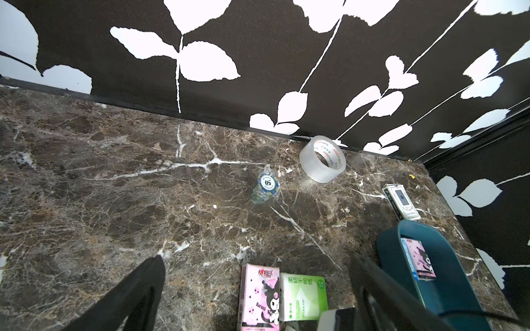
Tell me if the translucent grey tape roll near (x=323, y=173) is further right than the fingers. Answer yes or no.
yes
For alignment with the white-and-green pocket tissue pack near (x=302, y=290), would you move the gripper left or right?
right
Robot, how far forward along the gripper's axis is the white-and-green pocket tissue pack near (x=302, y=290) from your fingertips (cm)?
9.9 centimetres
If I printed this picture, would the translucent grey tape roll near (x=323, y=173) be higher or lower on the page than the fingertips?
higher
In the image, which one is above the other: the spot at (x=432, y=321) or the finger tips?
the finger tips
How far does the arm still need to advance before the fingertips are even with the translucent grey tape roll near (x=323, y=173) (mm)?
294 millimetres
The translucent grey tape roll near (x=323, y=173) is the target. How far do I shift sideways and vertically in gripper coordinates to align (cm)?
right 13.9 centimetres; down 12.1 centimetres
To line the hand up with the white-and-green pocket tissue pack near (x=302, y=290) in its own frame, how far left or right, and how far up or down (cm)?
right 6.2 centimetres; down 19.2 centimetres
